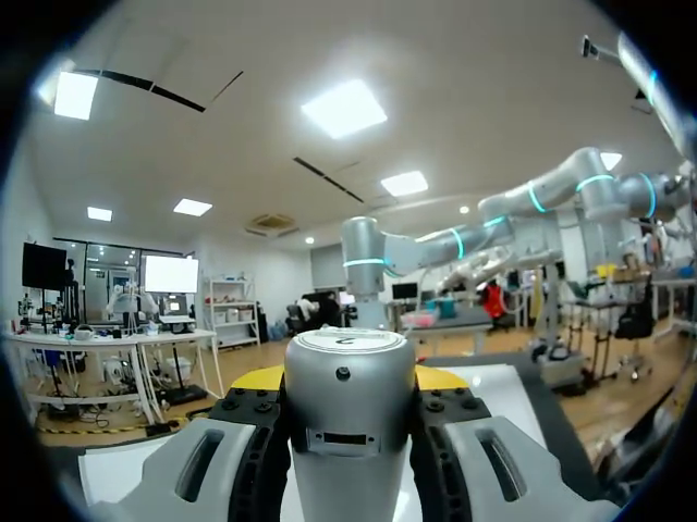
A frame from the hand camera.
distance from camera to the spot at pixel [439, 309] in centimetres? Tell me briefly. It's about 191 cm away.
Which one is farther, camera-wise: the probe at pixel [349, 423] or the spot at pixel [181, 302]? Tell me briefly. The spot at pixel [181, 302] sits farther back.
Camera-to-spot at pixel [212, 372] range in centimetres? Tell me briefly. Roughly 257 cm.
